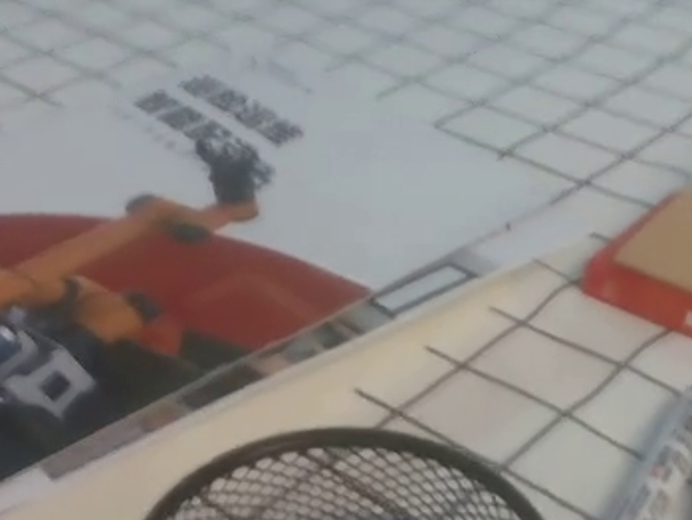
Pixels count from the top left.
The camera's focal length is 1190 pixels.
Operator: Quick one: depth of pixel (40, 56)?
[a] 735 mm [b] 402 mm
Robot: a
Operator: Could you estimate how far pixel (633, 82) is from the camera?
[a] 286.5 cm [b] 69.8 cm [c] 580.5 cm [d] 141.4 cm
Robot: b
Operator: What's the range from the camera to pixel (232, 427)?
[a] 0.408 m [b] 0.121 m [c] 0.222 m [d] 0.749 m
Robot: a
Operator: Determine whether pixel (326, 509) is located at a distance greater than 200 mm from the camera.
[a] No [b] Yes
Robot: b
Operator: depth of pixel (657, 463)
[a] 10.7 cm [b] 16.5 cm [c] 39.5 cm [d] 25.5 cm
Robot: c
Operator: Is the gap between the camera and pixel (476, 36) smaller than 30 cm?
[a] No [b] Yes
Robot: a
